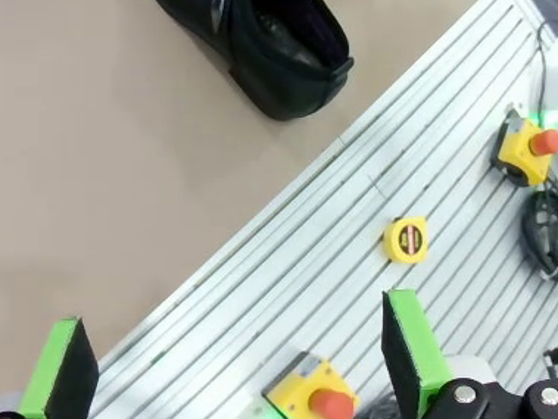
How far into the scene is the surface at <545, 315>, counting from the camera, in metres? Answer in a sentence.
The depth is 0.809m.
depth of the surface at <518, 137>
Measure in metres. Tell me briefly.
Around 0.741m.
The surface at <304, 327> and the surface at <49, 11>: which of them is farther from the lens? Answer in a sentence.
The surface at <304, 327>, it's more distant.
